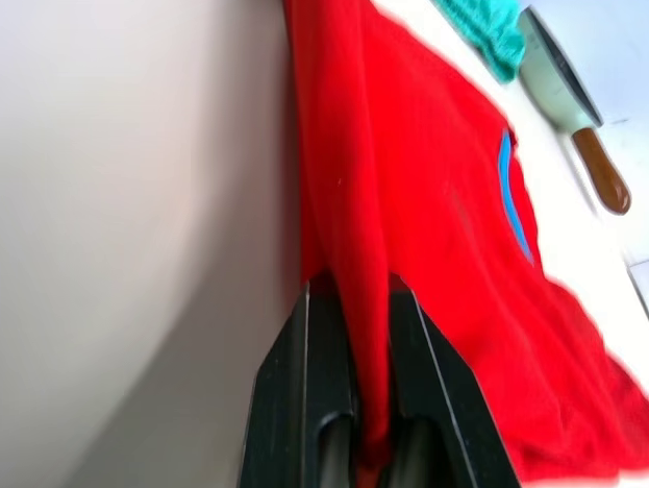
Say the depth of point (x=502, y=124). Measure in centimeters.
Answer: about 25.1 cm
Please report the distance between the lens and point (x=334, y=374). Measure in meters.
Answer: about 0.059 m
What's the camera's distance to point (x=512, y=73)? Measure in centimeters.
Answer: about 46.3 cm
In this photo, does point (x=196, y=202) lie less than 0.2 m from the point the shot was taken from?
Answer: yep
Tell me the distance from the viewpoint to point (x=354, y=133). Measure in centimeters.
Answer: about 9.1 cm
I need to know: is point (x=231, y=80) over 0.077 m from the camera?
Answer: yep
